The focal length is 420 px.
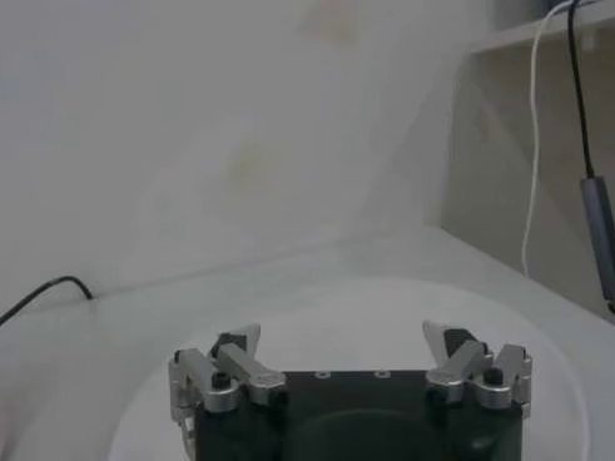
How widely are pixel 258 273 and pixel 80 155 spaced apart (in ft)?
0.90

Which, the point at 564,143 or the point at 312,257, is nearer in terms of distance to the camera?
the point at 312,257

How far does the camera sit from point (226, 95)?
555mm

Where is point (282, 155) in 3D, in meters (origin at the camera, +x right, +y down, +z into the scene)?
(-0.035, -0.104, 0.587)

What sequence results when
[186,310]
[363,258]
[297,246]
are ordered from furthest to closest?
1. [297,246]
2. [363,258]
3. [186,310]

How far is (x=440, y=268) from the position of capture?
0.50 metres

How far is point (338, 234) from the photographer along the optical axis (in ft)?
2.08

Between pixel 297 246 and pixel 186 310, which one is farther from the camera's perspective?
pixel 297 246

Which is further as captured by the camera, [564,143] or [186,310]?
[564,143]

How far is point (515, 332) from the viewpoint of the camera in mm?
308

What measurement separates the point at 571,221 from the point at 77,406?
2.494 feet

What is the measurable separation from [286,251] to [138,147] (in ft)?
0.81

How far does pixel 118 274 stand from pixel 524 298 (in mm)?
512

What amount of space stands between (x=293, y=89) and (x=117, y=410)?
42.9 cm

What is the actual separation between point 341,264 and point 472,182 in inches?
10.64

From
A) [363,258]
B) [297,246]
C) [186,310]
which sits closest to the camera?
[186,310]

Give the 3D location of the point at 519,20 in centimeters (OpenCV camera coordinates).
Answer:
(31.4, -31.1, 60.3)

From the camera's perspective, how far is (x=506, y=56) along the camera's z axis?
60.6 centimetres

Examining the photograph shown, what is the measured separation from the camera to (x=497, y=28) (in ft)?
1.97

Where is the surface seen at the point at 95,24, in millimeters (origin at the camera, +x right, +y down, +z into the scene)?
(-254, -247, 508)

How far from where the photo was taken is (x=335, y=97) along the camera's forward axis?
580mm

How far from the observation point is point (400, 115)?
60.5cm

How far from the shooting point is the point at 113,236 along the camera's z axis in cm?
57.3
